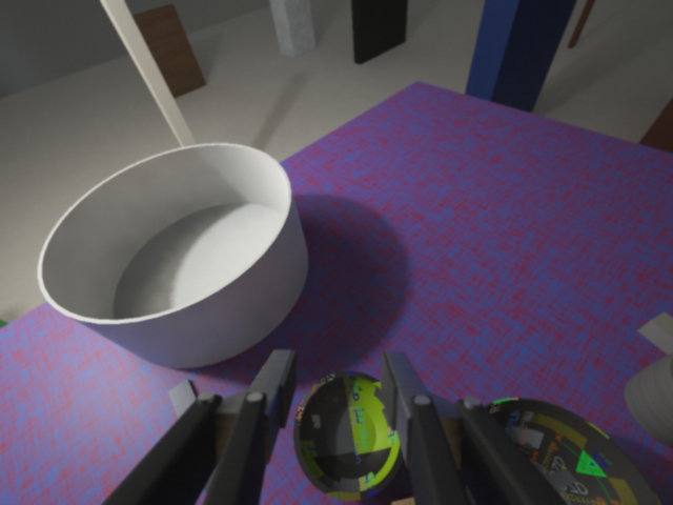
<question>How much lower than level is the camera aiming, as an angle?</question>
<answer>51°</answer>
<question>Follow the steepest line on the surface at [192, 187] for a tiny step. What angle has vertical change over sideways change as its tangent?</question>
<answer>89°</answer>
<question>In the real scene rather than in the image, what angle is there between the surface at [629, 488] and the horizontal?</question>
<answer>57°</answer>
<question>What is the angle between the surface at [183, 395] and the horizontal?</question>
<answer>0°</answer>
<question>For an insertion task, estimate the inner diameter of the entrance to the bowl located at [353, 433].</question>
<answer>0.083 m</answer>
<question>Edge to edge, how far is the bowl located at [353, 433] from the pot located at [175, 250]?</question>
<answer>0.088 m</answer>
